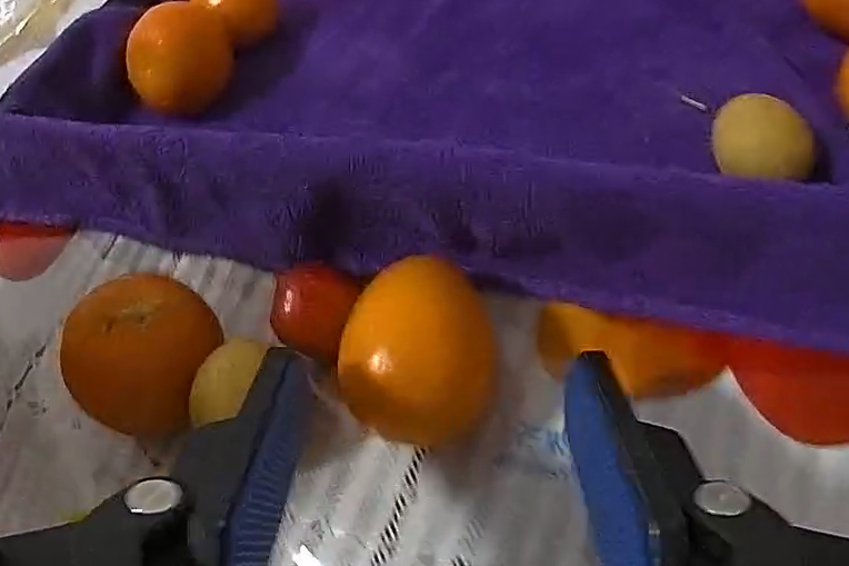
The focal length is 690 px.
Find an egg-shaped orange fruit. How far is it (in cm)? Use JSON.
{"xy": [417, 348], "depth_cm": 12.6}
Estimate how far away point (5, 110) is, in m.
0.212
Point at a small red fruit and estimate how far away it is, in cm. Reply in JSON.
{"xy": [311, 309], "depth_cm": 14.7}
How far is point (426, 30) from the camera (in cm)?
23.1
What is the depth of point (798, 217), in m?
0.113
